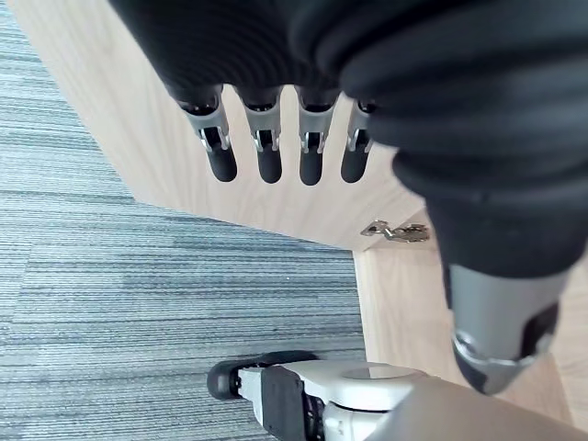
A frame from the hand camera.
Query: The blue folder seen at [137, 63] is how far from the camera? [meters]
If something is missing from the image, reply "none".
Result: none
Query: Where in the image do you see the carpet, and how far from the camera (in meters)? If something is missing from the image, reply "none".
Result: [138, 293], 0.496 m
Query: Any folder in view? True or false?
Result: false
